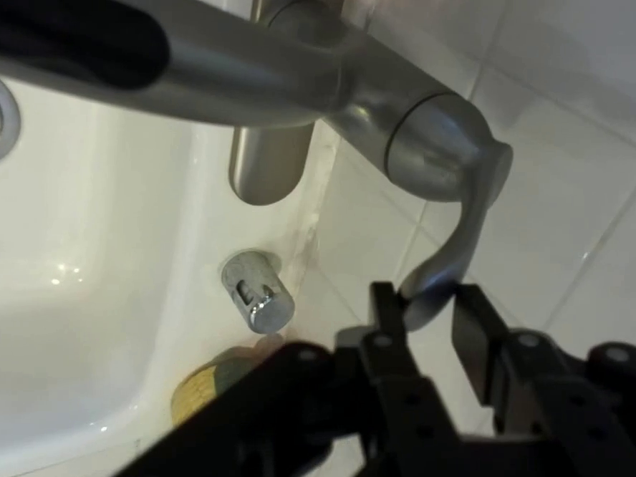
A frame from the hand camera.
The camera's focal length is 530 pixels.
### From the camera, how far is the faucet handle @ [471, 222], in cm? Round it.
The depth is 19 cm.

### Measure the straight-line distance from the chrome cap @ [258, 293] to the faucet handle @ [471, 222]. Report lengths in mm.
I'd say 263 mm.

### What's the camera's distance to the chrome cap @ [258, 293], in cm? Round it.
Its depth is about 43 cm.

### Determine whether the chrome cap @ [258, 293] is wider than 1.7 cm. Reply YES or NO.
YES

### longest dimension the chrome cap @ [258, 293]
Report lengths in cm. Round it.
8 cm, roughly.

